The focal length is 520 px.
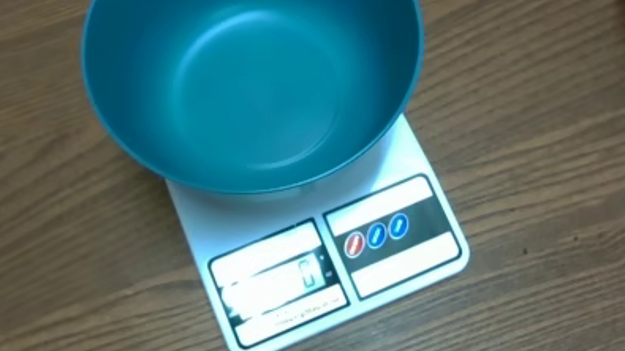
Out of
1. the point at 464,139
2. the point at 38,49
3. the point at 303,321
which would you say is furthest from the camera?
the point at 38,49

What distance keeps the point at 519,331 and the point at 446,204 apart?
0.086 meters

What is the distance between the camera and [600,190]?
332 millimetres

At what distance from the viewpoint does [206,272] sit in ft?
0.960

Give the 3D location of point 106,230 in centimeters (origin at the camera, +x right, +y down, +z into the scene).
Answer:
(-13.2, 3.5, 32.3)

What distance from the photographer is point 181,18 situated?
30.8 cm

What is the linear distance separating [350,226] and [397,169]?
0.150 feet

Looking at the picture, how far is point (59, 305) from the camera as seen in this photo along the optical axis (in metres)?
0.306

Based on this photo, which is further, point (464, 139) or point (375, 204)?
point (464, 139)

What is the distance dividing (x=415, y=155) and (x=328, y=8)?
0.103 meters

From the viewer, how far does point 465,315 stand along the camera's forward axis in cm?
30.4

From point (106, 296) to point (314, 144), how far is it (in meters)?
0.157

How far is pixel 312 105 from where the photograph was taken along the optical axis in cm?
31.0

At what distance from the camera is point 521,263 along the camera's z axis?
31.5 cm

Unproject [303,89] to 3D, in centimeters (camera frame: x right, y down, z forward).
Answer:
(-0.6, -5.1, 31.3)

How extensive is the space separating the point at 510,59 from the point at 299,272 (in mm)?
212

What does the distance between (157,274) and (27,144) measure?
0.132 m

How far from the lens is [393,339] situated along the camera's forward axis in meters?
0.299

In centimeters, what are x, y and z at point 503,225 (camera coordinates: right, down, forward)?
(12.0, 3.1, 32.4)

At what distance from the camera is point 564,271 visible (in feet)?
1.028

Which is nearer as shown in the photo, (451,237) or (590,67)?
(451,237)

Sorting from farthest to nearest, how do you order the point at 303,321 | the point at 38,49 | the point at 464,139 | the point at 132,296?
the point at 38,49 → the point at 464,139 → the point at 132,296 → the point at 303,321

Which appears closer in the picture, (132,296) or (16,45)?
(132,296)
